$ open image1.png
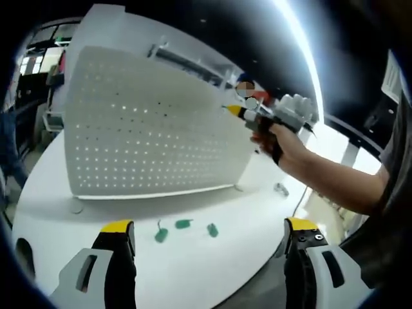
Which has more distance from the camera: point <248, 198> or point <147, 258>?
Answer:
That would be point <248, 198>.
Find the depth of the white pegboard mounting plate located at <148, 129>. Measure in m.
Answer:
I'd say 0.30m.
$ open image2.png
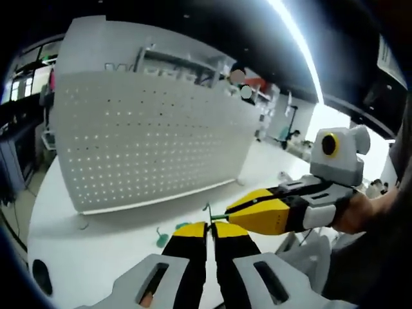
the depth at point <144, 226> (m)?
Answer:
That's 0.32m.
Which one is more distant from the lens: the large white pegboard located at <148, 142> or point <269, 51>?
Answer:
That's point <269, 51>.
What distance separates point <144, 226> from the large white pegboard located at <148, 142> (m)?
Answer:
approx 0.23m
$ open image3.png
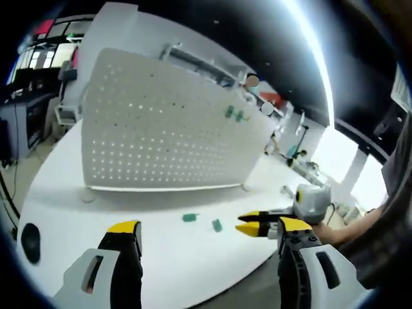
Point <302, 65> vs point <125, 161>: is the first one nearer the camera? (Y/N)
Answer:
N
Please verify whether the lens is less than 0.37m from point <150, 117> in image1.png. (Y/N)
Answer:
Y
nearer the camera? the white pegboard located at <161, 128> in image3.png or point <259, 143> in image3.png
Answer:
The nearer one is the white pegboard located at <161, 128> in image3.png.
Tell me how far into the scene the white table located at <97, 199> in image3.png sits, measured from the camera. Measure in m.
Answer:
Approximately 0.27m.
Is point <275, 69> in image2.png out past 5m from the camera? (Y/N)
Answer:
N
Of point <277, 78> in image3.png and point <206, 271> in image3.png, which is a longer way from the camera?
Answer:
I think point <277, 78> in image3.png.
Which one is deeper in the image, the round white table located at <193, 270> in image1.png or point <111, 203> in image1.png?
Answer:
Point <111, 203> in image1.png, by depth.
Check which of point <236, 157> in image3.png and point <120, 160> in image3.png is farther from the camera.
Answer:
Point <236, 157> in image3.png is further.
